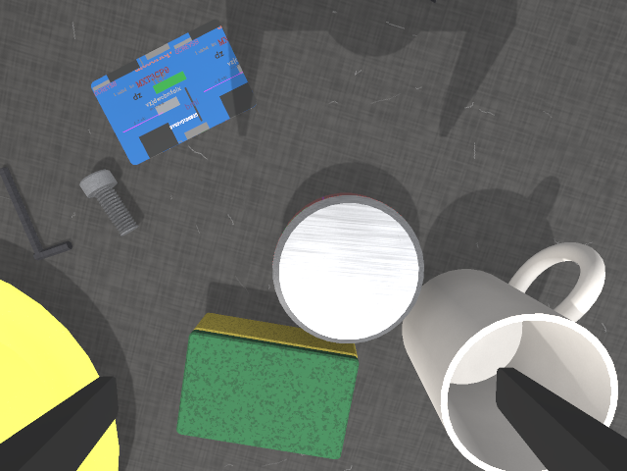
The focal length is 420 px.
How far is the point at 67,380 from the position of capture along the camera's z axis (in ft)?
0.88

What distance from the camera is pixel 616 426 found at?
11.13 inches

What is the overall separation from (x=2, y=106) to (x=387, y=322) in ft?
0.86

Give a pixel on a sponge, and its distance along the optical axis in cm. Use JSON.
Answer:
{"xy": [266, 387], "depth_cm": 24.2}

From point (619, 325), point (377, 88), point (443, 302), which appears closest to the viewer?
point (443, 302)

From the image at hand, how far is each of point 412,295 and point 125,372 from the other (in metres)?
0.19

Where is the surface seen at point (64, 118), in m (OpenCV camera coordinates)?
(-0.151, -0.071, 0.256)

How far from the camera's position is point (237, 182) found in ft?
0.86

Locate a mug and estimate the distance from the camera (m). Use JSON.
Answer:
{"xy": [520, 345], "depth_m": 0.269}

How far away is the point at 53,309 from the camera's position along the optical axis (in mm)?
274

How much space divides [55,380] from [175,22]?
9.26 inches

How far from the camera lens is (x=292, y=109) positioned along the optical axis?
0.835 ft

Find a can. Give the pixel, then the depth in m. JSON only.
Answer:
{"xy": [348, 268], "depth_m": 0.233}

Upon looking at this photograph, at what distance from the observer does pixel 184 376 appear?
0.24 meters

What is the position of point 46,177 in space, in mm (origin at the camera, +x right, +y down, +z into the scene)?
(-165, -36, 262)

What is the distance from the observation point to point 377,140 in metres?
0.26

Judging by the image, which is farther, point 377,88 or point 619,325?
point 619,325

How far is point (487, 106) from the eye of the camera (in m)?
0.25

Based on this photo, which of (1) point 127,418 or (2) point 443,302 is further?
(1) point 127,418

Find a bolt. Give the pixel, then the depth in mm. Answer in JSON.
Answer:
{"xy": [109, 199], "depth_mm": 250}

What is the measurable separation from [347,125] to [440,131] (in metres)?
0.06

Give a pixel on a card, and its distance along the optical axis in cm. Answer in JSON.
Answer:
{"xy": [174, 92], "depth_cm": 25.3}
